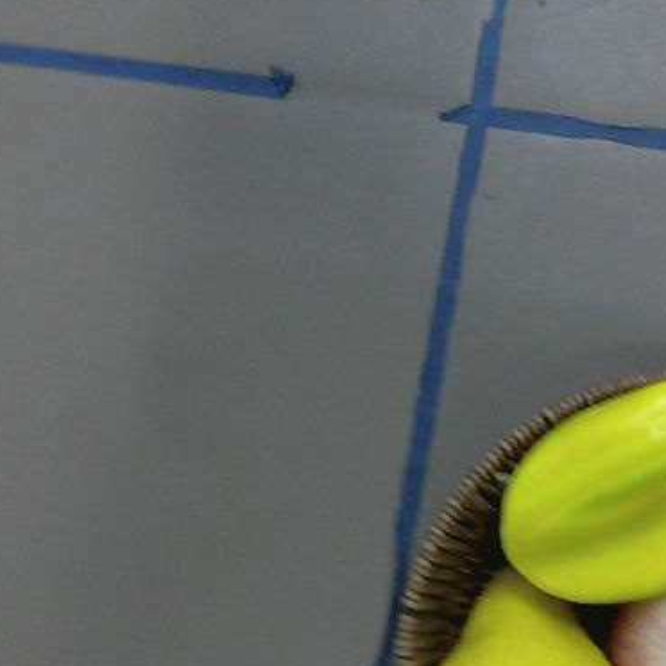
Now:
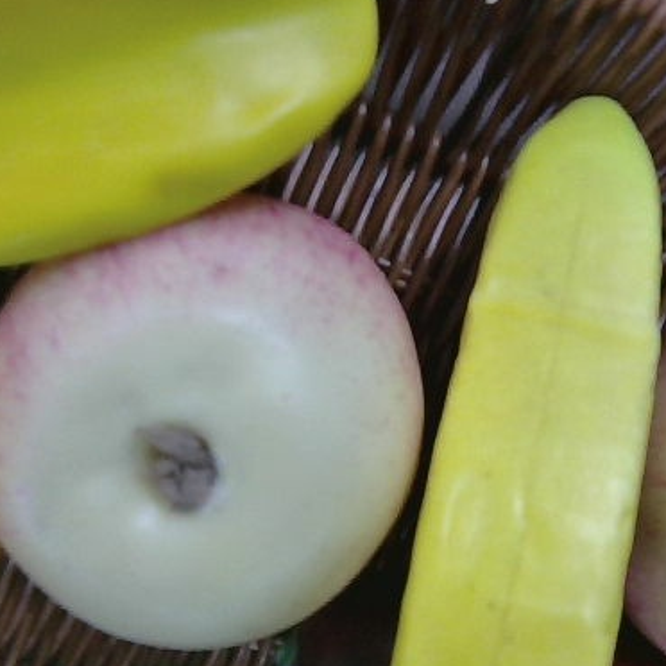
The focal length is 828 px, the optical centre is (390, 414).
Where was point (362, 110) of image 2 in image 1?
out of view
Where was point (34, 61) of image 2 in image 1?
out of view
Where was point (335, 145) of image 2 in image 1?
out of view
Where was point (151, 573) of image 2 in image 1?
out of view
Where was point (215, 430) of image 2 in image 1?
out of view
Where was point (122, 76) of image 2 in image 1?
out of view
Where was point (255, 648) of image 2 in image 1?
out of view
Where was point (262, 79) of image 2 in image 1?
out of view
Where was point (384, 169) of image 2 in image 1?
out of view
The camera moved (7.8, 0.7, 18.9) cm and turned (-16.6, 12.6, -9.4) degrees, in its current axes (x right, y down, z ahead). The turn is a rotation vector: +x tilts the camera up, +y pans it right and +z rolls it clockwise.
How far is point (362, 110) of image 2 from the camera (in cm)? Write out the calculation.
Same point in image 1: out of view, so can't triangulate
Estimated depth ≈ 18.1 cm
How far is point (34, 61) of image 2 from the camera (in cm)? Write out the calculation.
Same point in image 1: out of view, so can't triangulate
Estimated depth ≈ 10.9 cm
